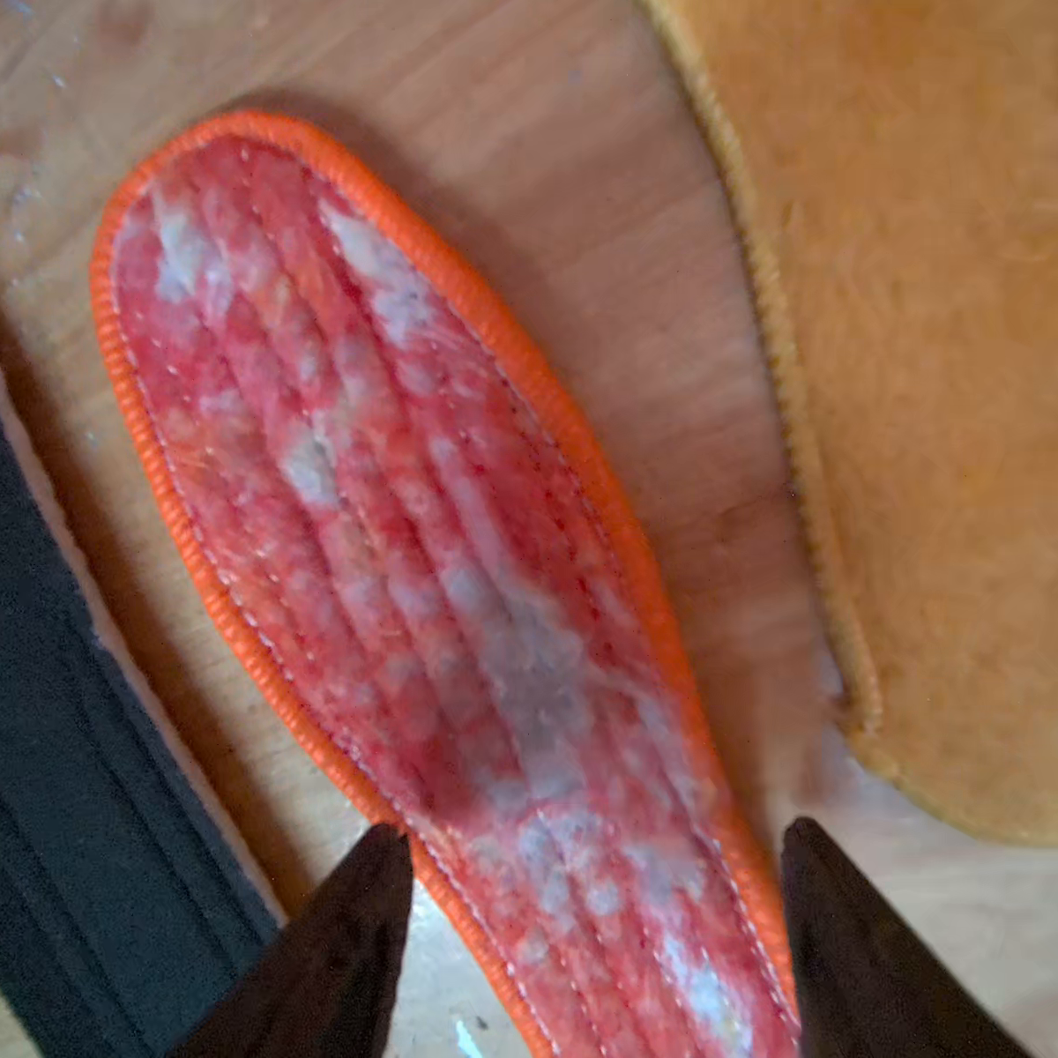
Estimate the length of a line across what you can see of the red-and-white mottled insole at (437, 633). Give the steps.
True size ≈ 6.2 cm
Edges: (308, 718), (602, 527)
Apparent size = √((602 - 308)² + (718 - 527)²) = 351 px
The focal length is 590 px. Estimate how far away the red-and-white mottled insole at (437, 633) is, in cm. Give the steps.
Distance = focal length × true size / apparent size = 590 × 6.2 / 351 = 10.4 cm
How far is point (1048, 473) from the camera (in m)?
0.09
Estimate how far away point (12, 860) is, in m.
0.13
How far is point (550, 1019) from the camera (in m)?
0.11
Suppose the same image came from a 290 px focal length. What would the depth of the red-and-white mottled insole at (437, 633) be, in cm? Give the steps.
Distance = focal length × true size / apparent size = 290 × 6.2 / 351 = 5.1 cm
